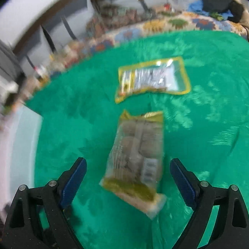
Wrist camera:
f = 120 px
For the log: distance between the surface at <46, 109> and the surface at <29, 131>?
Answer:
4.0 inches
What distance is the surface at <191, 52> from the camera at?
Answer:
8.9 inches
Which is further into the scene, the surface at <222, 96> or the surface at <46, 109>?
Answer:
The surface at <46, 109>
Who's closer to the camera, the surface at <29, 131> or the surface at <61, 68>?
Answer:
The surface at <29, 131>
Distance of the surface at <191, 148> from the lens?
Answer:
6.1 inches
